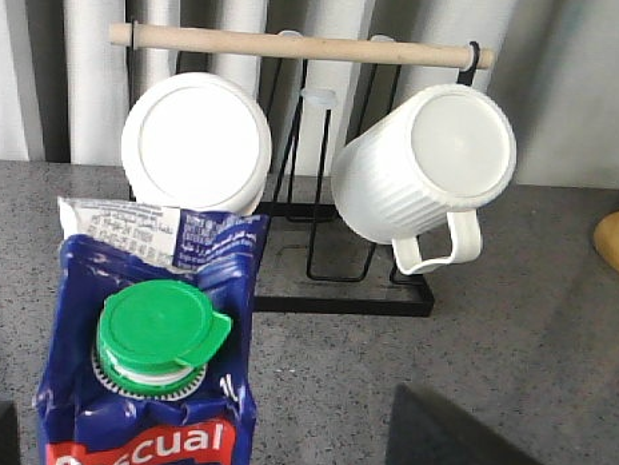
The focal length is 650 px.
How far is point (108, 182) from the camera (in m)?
0.58
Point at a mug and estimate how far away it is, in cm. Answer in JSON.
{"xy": [438, 158], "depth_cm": 37.1}
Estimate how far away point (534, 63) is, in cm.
58.5
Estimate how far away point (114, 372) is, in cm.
16.8
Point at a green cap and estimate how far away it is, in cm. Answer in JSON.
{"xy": [162, 330], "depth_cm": 16.8}
